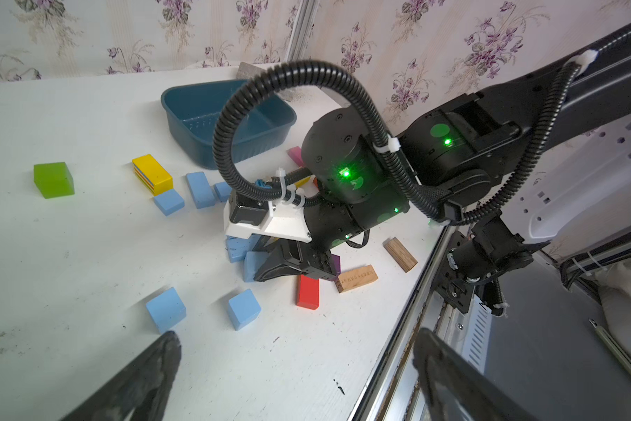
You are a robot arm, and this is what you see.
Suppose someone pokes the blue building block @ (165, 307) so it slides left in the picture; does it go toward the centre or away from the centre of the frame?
away from the centre

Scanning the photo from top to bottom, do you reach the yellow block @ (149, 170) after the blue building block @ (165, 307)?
no

